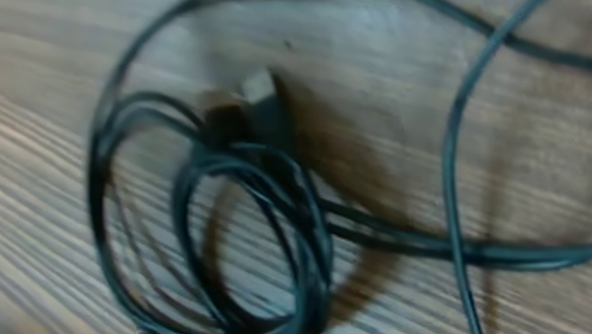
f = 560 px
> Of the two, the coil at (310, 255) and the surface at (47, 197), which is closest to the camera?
the coil at (310, 255)
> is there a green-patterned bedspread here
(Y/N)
N
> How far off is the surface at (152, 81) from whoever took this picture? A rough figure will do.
253 millimetres
